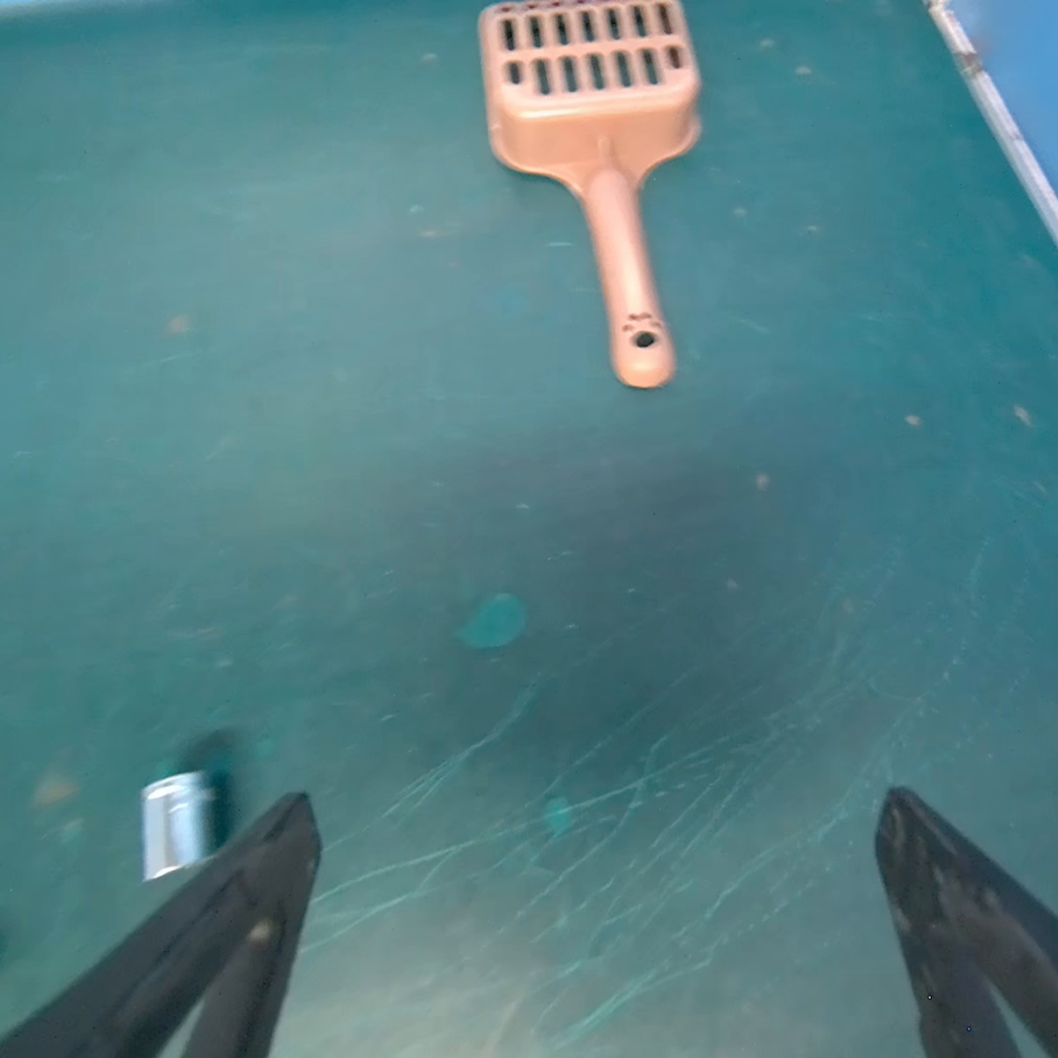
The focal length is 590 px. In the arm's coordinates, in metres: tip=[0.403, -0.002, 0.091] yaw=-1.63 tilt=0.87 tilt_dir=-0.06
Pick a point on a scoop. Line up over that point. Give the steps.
Scoop: at (599, 137)
Spot straight below the gripper: (584, 822)
Offset right in the image ≈ 0.003 m
Offset up in the image ≈ 0.234 m
Image right, in the arm's axes = (cos(yaw), sin(yaw)) = (cos(-1.63), sin(-1.63)) = (-0.059, -0.998)
Image up, in the arm's axes = (-sin(yaw), cos(yaw)) = (0.998, -0.059)
Move = offset right × image right + offset up × image up = 0.003 × (-0.059, -0.998) + 0.234 × (0.998, -0.059) = (0.233, -0.017) m
Target = tip + move = (0.403, -0.002) + (0.233, -0.017) = (0.636, -0.019) m
Distance to move = √(0.233² + (-0.017)²) = 0.234 m
Lined up before moving (within 0.02 m)? 0.234 ≥ 0.02, so no
